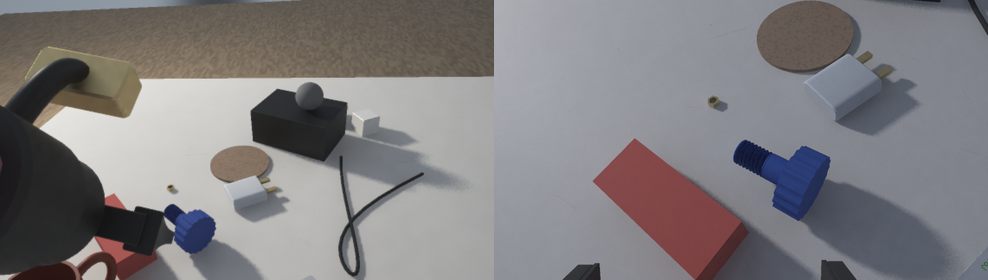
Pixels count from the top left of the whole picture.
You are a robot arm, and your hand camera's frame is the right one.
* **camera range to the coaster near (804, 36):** 32.5 centimeters
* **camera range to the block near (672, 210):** 23.5 centimeters
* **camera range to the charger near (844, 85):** 27.1 centimeters
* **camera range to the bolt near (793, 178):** 21.2 centimeters
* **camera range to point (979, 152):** 24.3 centimeters
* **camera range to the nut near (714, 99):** 31.1 centimeters
